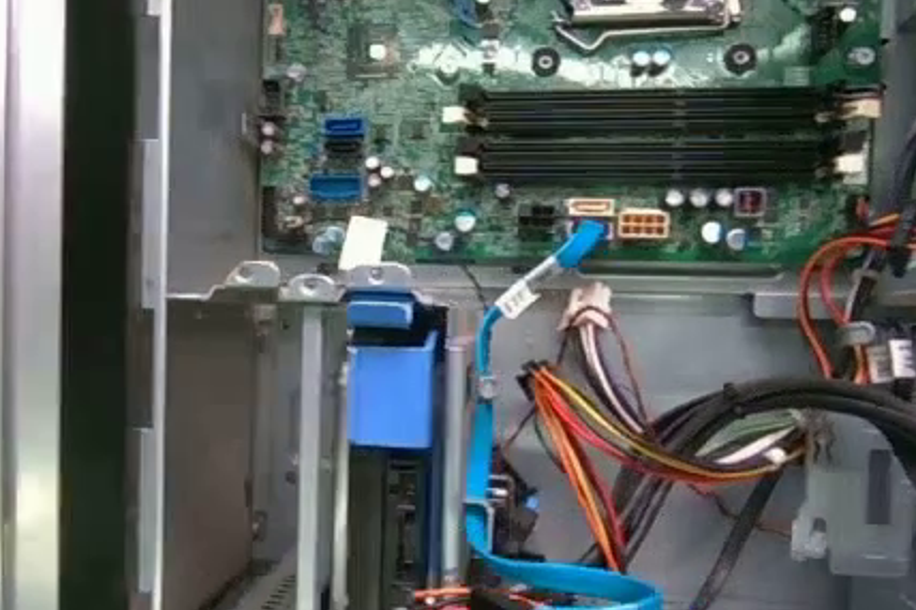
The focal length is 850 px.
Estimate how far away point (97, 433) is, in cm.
21.8
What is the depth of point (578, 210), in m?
0.344
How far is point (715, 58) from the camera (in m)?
0.338
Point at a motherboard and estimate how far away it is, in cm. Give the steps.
Pixel: (540, 26)
Endpoints: (266, 44), (880, 44)
Apparent size = 880 - 266 = 614 px
Real size: about 24.7 cm
Depth = focal length * real size / apparent size = 850 * 24.7 / 614 = 34.2 cm
